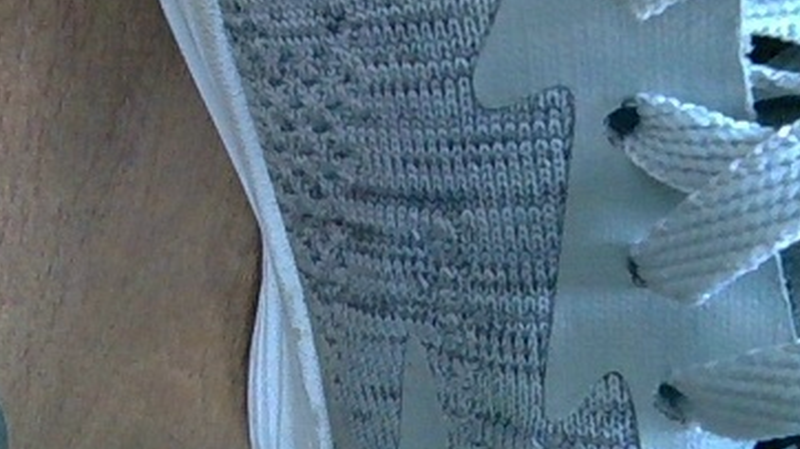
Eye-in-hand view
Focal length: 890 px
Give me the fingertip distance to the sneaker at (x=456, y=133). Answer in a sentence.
The separation between the fingertips and the sneaker at (x=456, y=133) measures 1.4 inches.
